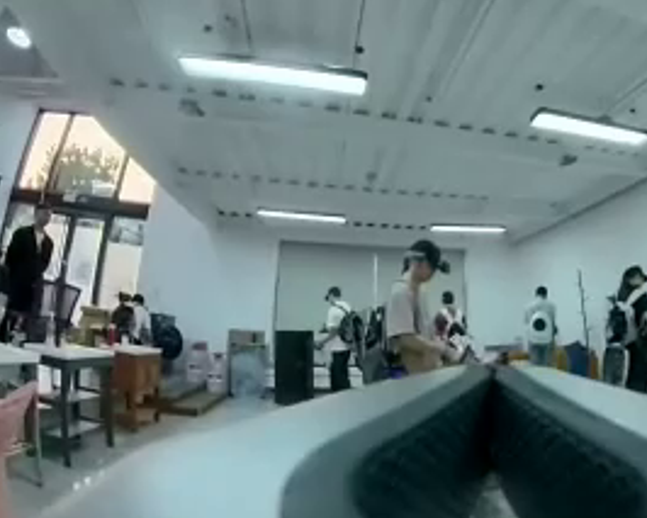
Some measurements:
Question: Is the spot at pixel [460, 256] less than 1000 cm out from the lens? Return a boolean.
Answer: True

Question: How far away from the viewer does the spot at pixel [383, 348] sit?
Answer: ~208 cm.

Question: What's the depth to the spot at pixel [210, 115]?
Answer: ~307 cm.

Question: Next: depth of the spot at pixel [509, 210] minus depth of the spot at pixel [475, 10].
Answer: ~304 cm.

Question: What is the range offset of the spot at pixel [560, 297] behind the spot at pixel [356, 13]?
Answer: ~295 cm.

Question: Length of the straight line joining the spot at pixel [383, 348] and the spot at pixel [210, 115]?
Answer: ~230 cm.

